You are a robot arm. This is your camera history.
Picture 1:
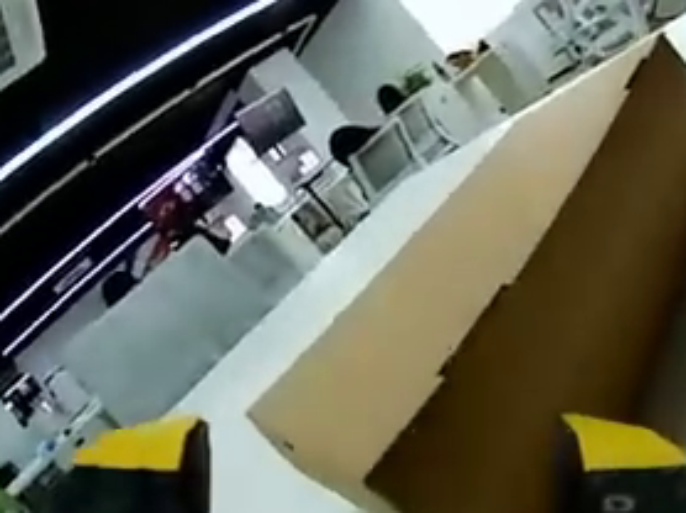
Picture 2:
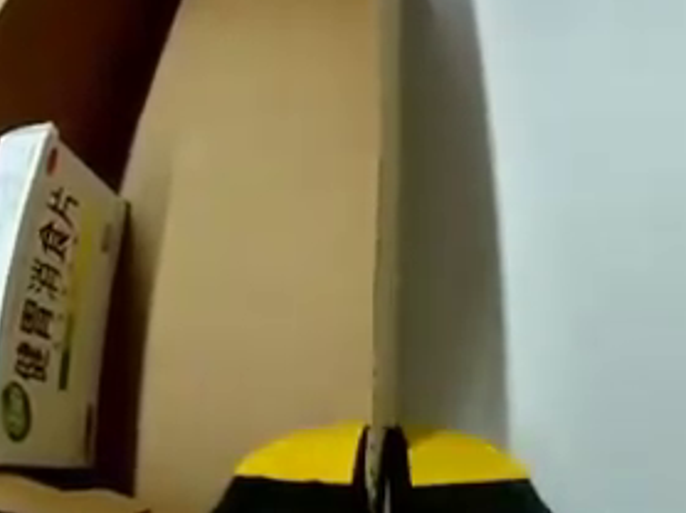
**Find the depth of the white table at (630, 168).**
I'd estimate 0.181 m.

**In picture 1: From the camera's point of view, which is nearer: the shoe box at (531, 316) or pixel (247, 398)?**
Going with the shoe box at (531, 316).

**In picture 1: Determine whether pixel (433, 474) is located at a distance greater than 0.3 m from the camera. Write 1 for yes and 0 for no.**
0

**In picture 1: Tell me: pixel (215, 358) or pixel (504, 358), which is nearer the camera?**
Pretty sure it's pixel (504, 358).

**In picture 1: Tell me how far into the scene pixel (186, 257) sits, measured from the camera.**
I'd say 1.192 m.

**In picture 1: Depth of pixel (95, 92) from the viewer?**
It's 3.721 m away.

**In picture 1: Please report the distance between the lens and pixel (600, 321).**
Depth: 0.188 m.

